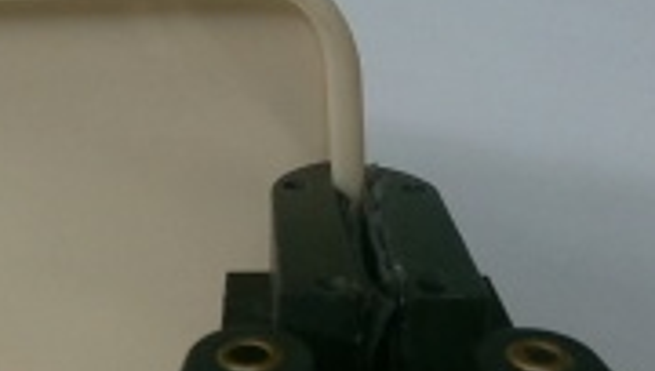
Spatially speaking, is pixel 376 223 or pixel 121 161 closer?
pixel 376 223

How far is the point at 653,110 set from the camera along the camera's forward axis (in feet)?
0.691

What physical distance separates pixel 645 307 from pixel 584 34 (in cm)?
8.3

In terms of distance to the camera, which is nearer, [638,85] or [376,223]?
[376,223]

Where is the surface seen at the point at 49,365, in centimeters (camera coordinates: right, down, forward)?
(-5.4, 3.5, 15.0)

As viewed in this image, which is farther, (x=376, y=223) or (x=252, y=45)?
(x=252, y=45)

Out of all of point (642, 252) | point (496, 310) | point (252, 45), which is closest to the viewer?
point (496, 310)

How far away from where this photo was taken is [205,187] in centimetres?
14.0

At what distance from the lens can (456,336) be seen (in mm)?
78

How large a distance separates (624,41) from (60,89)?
0.157 metres

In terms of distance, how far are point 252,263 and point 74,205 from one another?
0.112ft

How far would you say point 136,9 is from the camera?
12.9cm

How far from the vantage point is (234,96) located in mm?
134

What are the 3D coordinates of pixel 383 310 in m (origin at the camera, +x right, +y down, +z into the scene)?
(0.006, 0.013, 0.083)

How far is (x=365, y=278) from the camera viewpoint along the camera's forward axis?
86mm

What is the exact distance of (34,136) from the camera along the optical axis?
138 millimetres

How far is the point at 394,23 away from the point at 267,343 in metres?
0.194

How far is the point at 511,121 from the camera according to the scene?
22.2 cm

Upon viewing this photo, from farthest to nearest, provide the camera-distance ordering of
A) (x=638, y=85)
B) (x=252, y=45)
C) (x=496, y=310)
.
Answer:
(x=638, y=85)
(x=252, y=45)
(x=496, y=310)

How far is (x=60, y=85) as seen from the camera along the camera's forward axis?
135mm

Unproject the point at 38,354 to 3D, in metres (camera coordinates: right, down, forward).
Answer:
(-0.056, 0.033, 0.150)

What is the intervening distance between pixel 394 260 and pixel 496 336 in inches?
0.58
